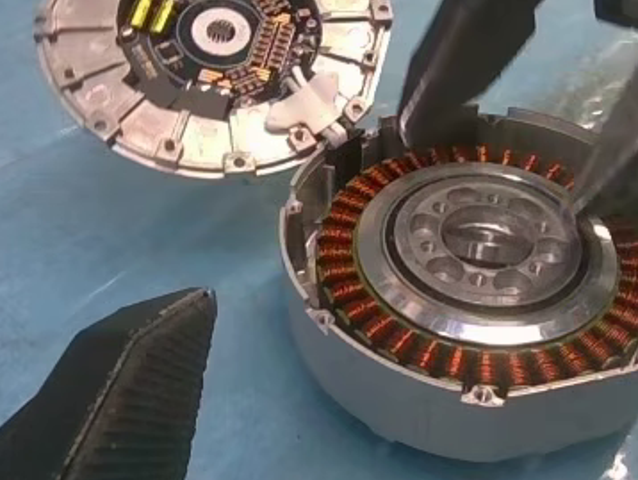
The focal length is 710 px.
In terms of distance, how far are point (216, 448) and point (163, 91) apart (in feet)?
0.288

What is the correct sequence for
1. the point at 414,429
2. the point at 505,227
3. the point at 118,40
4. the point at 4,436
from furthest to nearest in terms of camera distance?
1. the point at 118,40
2. the point at 505,227
3. the point at 414,429
4. the point at 4,436

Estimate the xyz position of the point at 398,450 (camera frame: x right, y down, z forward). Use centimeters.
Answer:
(1.8, 4.8, 15.9)

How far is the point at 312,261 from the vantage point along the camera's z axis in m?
0.163

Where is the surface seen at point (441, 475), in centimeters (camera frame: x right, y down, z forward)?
(2.7, 5.2, 15.4)

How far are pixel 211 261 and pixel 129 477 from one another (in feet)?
0.430

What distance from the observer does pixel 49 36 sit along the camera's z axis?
0.588ft

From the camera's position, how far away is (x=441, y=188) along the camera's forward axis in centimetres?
16.9

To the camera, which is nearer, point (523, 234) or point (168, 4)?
point (523, 234)

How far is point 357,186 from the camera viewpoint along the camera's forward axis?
0.566 ft

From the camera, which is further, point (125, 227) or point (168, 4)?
point (125, 227)

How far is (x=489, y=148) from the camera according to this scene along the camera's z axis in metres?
0.181

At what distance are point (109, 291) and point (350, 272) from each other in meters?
0.076

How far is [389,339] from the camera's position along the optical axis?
14.4 cm

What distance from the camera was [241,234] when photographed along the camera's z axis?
0.693 ft

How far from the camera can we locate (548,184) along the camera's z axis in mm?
169

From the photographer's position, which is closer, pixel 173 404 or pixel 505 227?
pixel 173 404

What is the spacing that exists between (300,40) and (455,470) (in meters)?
0.116

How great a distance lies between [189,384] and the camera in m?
0.096

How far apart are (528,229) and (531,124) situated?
1.31 inches

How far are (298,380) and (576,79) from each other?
17.3 centimetres

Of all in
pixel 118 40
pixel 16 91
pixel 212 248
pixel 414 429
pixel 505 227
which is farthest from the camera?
pixel 16 91

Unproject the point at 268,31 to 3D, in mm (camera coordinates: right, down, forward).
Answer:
(-13, -56, 190)
